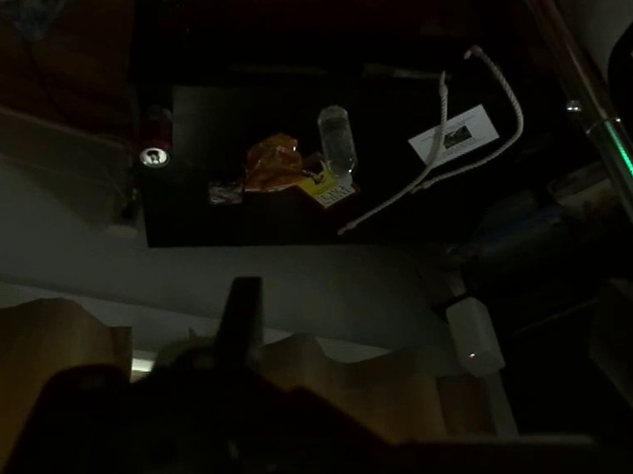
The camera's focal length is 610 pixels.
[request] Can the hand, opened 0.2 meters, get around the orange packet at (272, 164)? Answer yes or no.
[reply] yes
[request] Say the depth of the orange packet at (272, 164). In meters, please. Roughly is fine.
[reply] approx. 1.28 meters
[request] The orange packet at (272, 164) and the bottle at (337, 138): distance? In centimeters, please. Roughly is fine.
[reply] approx. 15 centimeters
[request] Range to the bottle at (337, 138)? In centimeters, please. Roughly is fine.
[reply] approx. 125 centimeters
